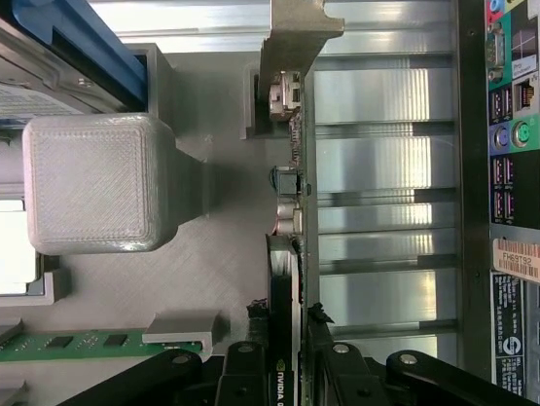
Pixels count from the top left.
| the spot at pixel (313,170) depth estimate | 8.6 inches |
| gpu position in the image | (289,198) |
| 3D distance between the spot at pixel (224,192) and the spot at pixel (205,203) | 0.5 inches |
